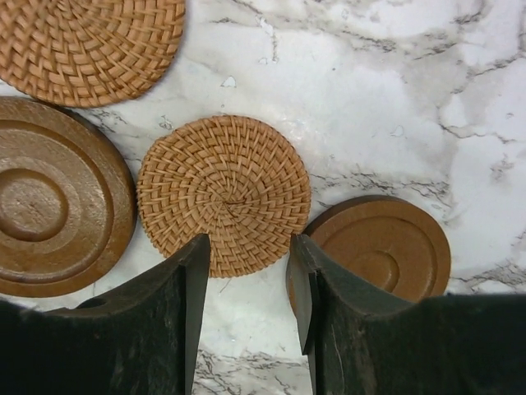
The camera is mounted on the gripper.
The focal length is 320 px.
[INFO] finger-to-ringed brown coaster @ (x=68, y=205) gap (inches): 4.1
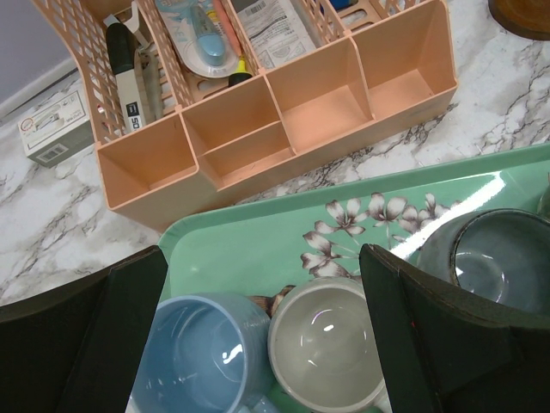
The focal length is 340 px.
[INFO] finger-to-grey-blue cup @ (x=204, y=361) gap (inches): 8.1
